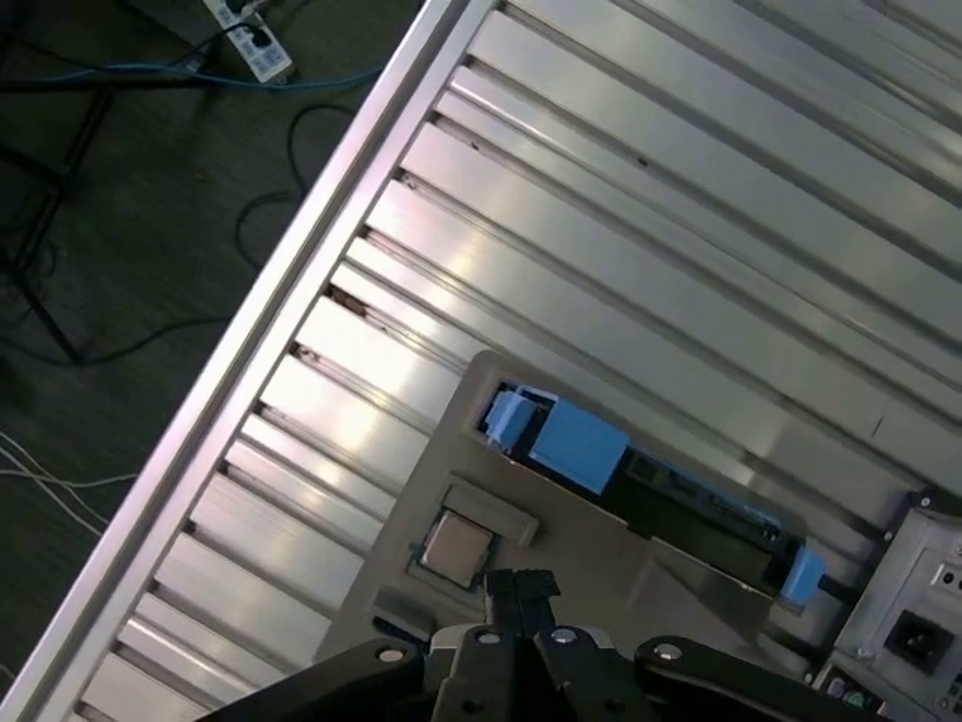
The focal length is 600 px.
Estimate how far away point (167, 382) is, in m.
1.17
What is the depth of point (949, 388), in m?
0.35
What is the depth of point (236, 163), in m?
1.19
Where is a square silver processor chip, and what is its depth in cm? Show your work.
Location: (456, 548)
Edge pixels: (429, 534), (483, 563)
Apparent size = √((483 − 429)² + (563 − 534)²) = 61 px
True size ≈ 3.4 cm
Distance = focal length × true size ÷ apparent size = 600 × 3.4 ÷ 61 = 33.4 cm
